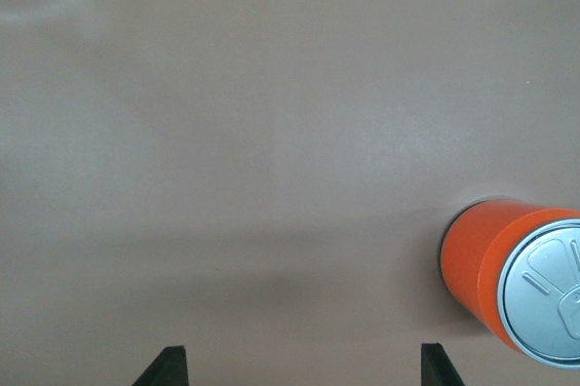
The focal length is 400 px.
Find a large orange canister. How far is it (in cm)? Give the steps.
Location: (552, 278)
Edge pixels: (511, 346), (578, 212)
Size in pixels = sqrt((578 - 511)**2 + (346 - 212)**2) = 150 px
True size ~ 16.6 cm
Depth = focal length * true size / size in pixels = 400 * 16.6 / 150 = 44.3 cm
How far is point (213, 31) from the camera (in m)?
0.595
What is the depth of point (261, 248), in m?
0.627
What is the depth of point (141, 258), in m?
0.631
